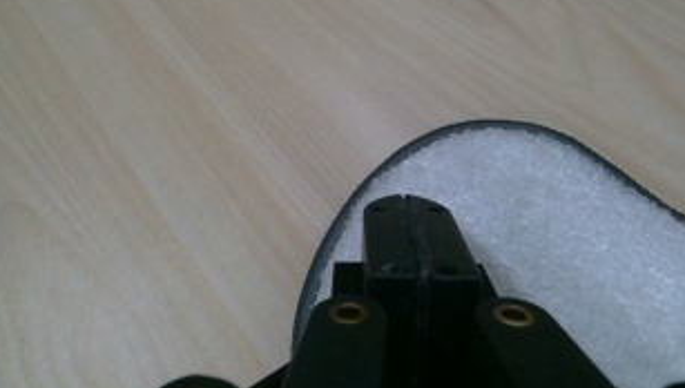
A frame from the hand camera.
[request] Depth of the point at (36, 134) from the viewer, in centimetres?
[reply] 16.5 centimetres
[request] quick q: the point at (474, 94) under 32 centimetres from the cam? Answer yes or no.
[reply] Yes
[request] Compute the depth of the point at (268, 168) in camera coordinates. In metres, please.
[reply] 0.151 metres
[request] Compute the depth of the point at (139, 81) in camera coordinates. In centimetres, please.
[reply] 17.2 centimetres
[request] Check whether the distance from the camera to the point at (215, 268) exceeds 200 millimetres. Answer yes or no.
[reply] No
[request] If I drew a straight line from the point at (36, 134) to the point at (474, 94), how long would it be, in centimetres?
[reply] 14.6 centimetres
